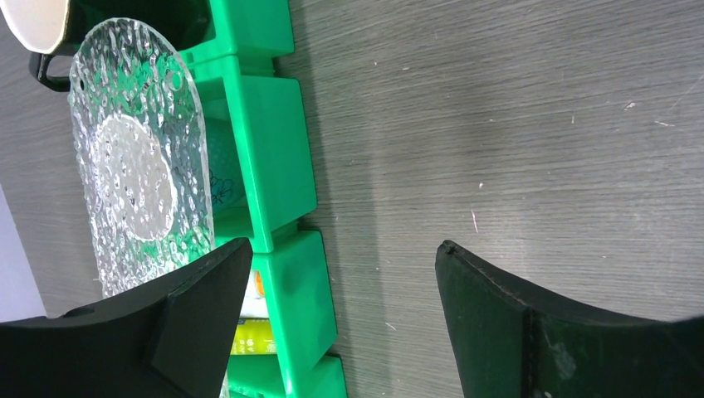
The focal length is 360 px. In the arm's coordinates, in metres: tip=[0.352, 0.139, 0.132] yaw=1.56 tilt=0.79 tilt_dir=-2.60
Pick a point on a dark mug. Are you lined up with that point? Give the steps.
Dark mug: pixel (52, 24)
Spot straight below the gripper: (422, 195)
Gap right in the image ≈ -0.195 m
Gap up in the image ≈ 0.108 m
Image right, in the arm's axes = (cos(yaw), sin(yaw)) = (cos(1.56), sin(1.56)) = (0.011, 1.000)
Image up, in the arm's axes = (-sin(yaw), cos(yaw)) = (-1.000, 0.011)
Move = gap right * image right + gap up * image up = -0.195 * (0.011, 1.000) + 0.108 * (-1.000, 0.011) = (-0.110, -0.194) m
Goal = tip + move = (0.352, 0.139) + (-0.110, -0.194) = (0.242, -0.055) m
Distance to move = sqrt((-0.110)^2 + (-0.194)^2) = 0.223 m
Lined up (within 0.02 m)? 0.223 >= 0.02, so no
